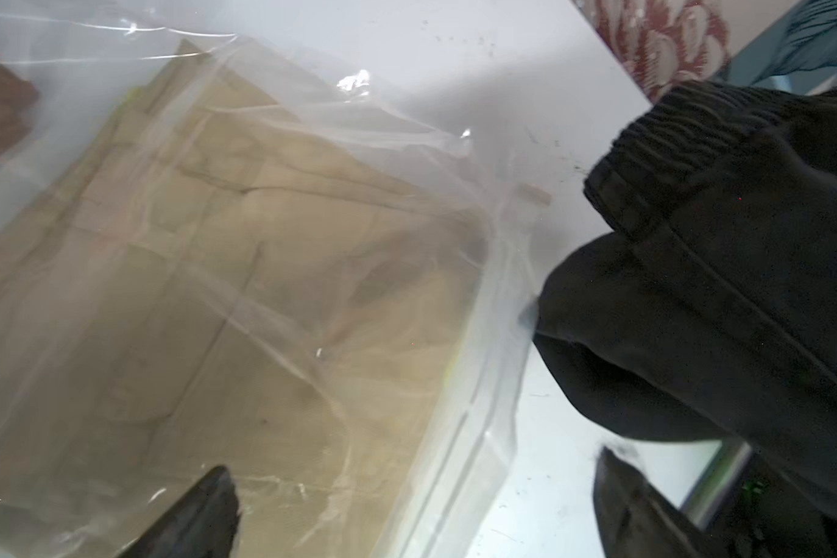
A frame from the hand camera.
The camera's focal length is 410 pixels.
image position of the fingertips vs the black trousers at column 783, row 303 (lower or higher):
Lower
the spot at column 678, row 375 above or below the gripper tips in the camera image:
Above
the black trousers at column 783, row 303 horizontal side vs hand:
Right
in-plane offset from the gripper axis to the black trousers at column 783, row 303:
Right by 10.5cm and up by 2.1cm
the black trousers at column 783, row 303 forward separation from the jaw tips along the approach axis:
3.6cm
